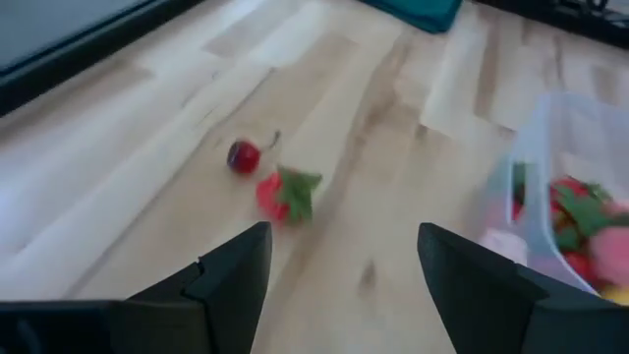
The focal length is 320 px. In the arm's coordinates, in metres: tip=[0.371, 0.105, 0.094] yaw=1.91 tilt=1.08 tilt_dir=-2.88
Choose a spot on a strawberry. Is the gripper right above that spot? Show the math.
Strawberry: pixel (285, 191)
Where the gripper would land: (313, 317)
Offset right in the image ≈ -0.021 m
Offset up in the image ≈ 0.065 m
Image right, in the arm's axes = (cos(yaw), sin(yaw)) = (cos(1.91), sin(1.91)) = (-0.333, 0.943)
Image up, in the arm's axes = (-sin(yaw), cos(yaw)) = (-0.943, -0.333)
Move = offset right * image right + offset up * image up = -0.021 * (-0.333, 0.943) + 0.065 * (-0.943, -0.333) = (-0.054, -0.041) m
New position = tip + move = (0.371, 0.105) + (-0.054, -0.041) = (0.317, 0.064) m
Distance to move = sqrt((-0.054)^2 + (-0.041)^2) = 0.068 m
Lined up (within 0.02 m)? 0.068 >= 0.02, so no
